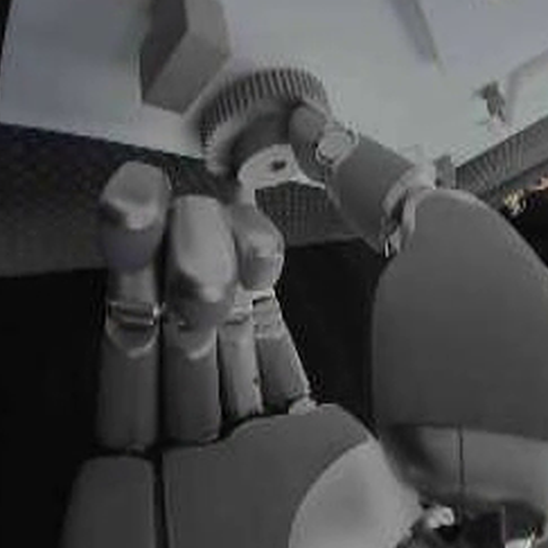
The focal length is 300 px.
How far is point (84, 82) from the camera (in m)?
0.076
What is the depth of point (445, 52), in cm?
11.3
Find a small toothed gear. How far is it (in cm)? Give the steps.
Pixel: (262, 98)
Edges: (204, 147), (310, 74)
Size in pixels = √((310 - 204)² + (147 - 74)²) = 129 px
Actual size ≈ 4.9 cm
Depth = focal length × actual size / size in pixels = 300 × 4.9 / 129 = 11.4 cm
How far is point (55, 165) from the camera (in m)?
0.104
